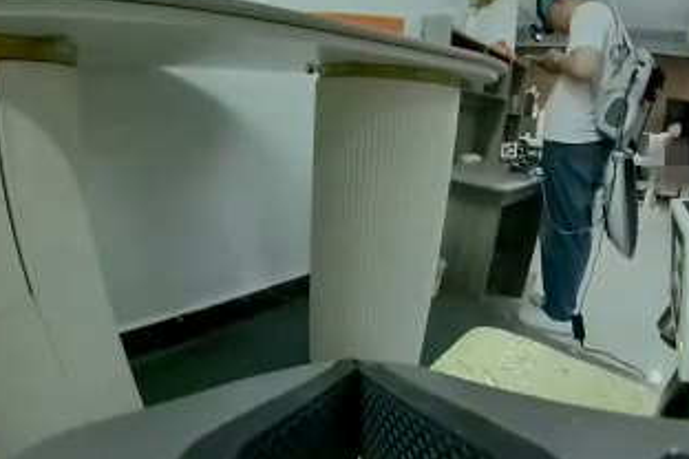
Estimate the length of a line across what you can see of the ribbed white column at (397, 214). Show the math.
Real span ~ 25.8 cm
Edges: (313, 211), (445, 216)
Span in pixels = sqrt((445 - 313)**2 + (216 - 211)**2) = 132 px
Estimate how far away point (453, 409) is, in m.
0.075
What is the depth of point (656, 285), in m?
1.831
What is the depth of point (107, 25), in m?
0.222
